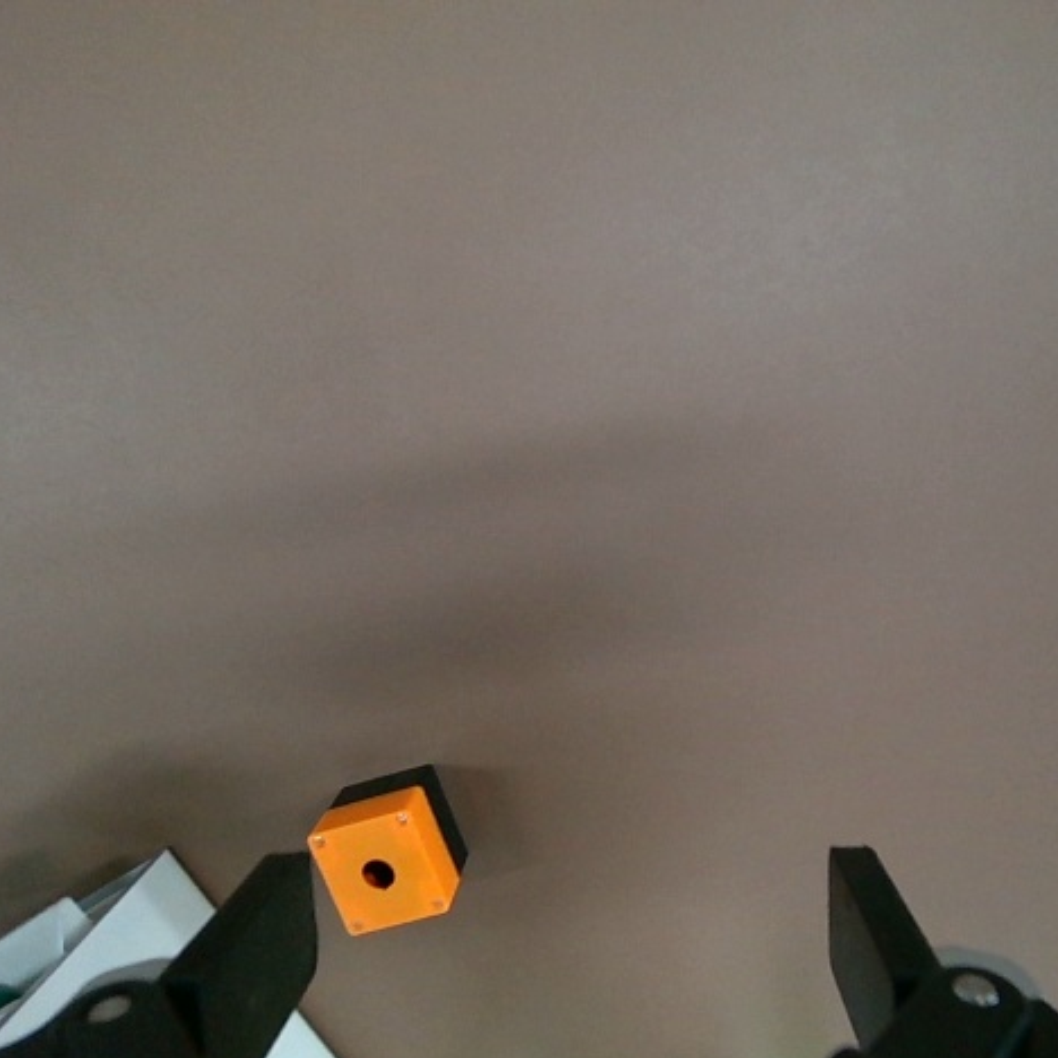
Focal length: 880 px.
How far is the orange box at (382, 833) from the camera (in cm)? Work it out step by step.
Real size ≈ 9.7 cm
Edges: (368, 783), (409, 922)
Apparent size = √((409 - 368)² + (922 - 783)²) = 145 px
Distance = focal length × real size / apparent size = 880 × 9.7 / 145 = 58.9 cm
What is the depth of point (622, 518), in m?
0.568
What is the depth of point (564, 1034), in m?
0.672
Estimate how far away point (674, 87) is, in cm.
50.2
